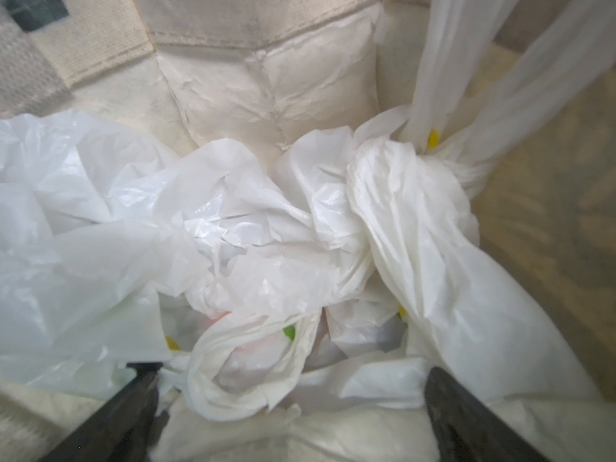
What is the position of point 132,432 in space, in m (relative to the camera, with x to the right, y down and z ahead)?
(-0.054, 0.057, 0.078)

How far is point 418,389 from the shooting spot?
0.13 m

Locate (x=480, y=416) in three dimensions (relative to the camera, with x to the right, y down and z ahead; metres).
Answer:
(0.045, 0.045, 0.074)

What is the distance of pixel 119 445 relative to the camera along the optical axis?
0.243ft

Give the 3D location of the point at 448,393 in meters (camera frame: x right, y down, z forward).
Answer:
(0.042, 0.046, 0.085)

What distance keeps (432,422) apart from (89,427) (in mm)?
104

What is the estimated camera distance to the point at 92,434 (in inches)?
2.47

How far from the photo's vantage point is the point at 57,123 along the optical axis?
0.333 ft

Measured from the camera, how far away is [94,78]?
12.4 cm

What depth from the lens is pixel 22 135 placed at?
0.315 ft

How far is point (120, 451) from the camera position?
0.08m

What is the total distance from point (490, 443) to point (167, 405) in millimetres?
136

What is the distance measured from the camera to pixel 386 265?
0.13 meters

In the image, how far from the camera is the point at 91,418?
68 mm
